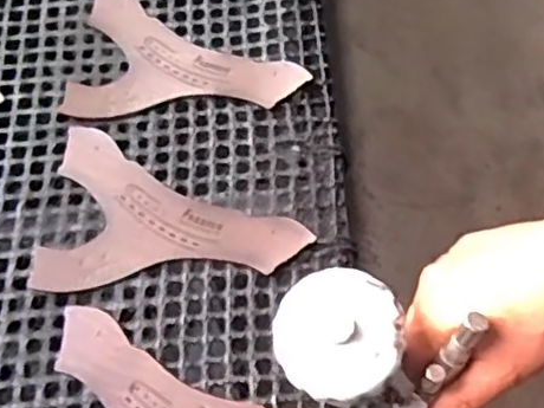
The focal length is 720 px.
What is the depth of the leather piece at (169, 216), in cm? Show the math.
Opposite edges: (60, 165), (315, 240)
Real size ≈ 21.9 cm
Size in pixels = √((315 - 60)² + (240 - 165)²) = 266 px
Depth = focal length · real size / size in pixels = 720 · 21.9 / 266 = 59.3 cm
